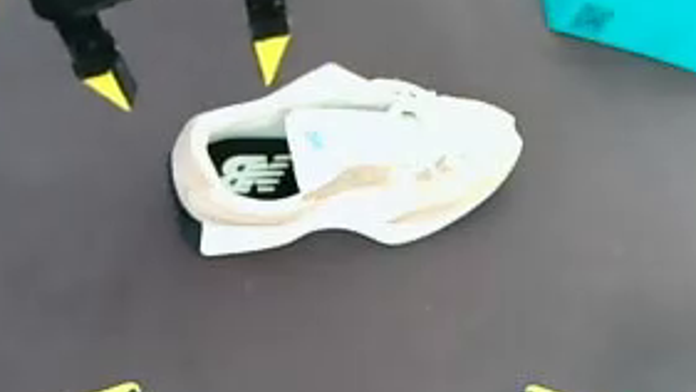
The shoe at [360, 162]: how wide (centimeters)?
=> 12.6 cm
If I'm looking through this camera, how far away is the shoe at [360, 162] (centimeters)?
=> 37.1 cm
